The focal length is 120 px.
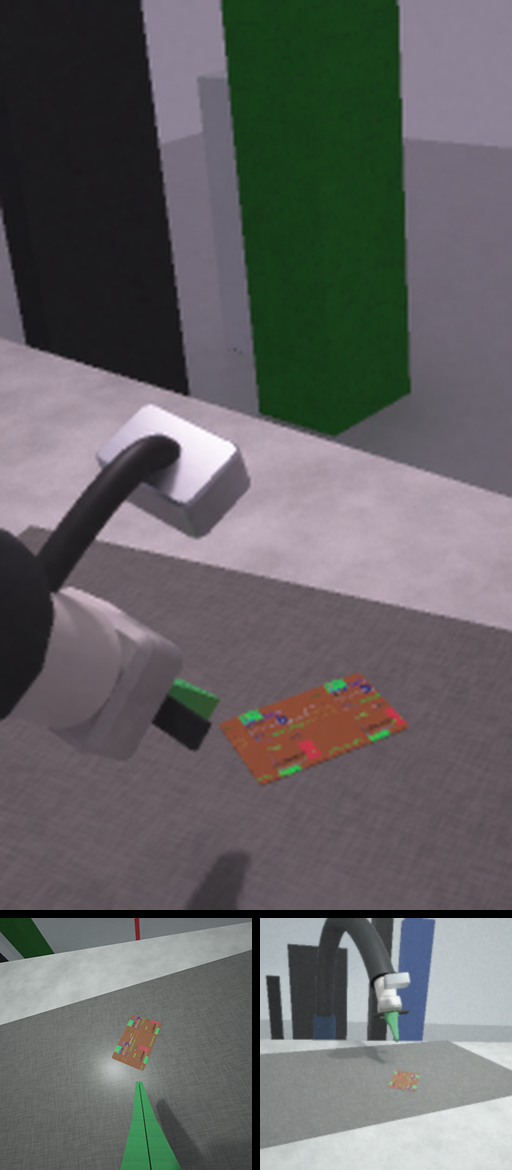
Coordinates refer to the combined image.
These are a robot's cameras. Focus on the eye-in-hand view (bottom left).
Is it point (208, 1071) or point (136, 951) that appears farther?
point (136, 951)

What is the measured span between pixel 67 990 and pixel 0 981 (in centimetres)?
21.8

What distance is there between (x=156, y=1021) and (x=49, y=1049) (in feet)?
0.638

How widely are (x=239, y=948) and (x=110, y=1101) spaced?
369mm

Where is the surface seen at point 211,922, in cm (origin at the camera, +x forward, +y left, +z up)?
(160.2, -113.7, 160.9)

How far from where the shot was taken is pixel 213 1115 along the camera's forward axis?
145 millimetres

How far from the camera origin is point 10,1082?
206mm

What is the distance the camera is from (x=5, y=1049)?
0.234 m

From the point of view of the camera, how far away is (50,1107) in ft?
0.589

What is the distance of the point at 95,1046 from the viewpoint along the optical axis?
0.673 feet

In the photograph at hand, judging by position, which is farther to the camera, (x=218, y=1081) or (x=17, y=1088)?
(x=17, y=1088)

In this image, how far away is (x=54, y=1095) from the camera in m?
0.185

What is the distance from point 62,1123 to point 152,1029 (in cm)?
19.2

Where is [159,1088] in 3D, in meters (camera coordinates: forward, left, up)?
(0.166, -0.046, -0.061)

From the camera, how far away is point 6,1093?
7.85 inches

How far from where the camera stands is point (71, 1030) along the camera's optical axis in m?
0.226

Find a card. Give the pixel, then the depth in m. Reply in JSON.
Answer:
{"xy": [136, 1042], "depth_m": 0.195}
